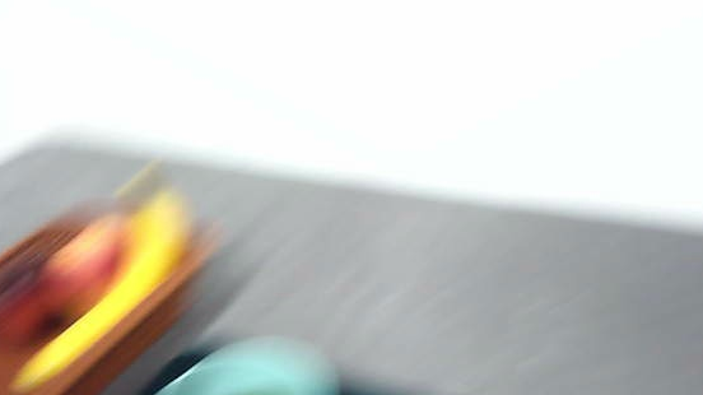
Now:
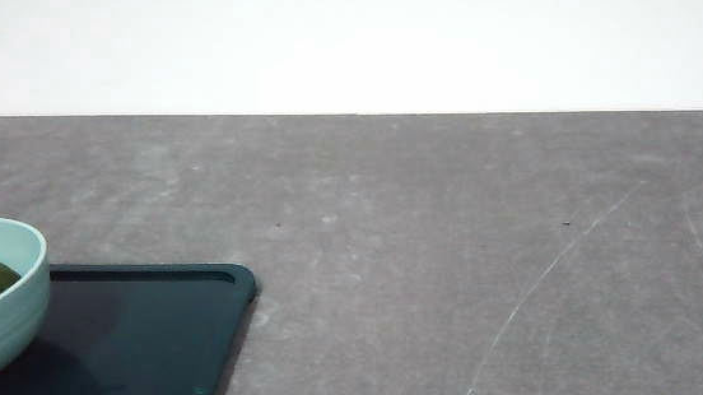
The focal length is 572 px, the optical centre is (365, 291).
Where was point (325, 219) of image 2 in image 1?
[540, 360]
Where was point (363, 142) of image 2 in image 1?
[587, 255]
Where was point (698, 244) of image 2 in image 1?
out of view
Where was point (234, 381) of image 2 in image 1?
out of view
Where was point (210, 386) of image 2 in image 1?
out of view
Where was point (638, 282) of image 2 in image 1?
out of view
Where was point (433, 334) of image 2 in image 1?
out of view
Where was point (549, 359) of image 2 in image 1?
out of view
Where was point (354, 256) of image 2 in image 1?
out of view
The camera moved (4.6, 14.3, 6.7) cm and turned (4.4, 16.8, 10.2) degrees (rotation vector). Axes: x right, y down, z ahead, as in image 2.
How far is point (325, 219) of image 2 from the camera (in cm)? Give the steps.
In image 1: (540, 360)
Lens distortion: small
Corrected for the turn = (540, 360) rotated by (-4.4, -16.8, -10.2) degrees = (382, 384)
Shift in y = 384 − 219 = 165 px
Pixels from centre = 384 − 291 = 93 px
Depth = (focal length × move down − pixels from centre × move ahead) / shift = (572 × 14.3 − 93 × 6.7) / 165 = (8179.6 − 623.1) / 165 = 7556.5 / 165 = 45.8 cm
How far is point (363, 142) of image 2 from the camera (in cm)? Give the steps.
In image 1: (587, 255)
Lens distortion: small
Corrected for the turn = (587, 255) rotated by (-4.4, -16.8, -10.2) degrees = (404, 278)
Shift in y = 278 − 142 = 136 px
Pixels from centre = 278 − 291 = -13 px
Depth = (focal length × move down − pixels from centre × move ahead) / shift = (572 × 14.3 − (-13) × 6.7) / 136 = (8179.6 − (-87.1)) / 136 = 8266.7 / 136 = 60.8 cm
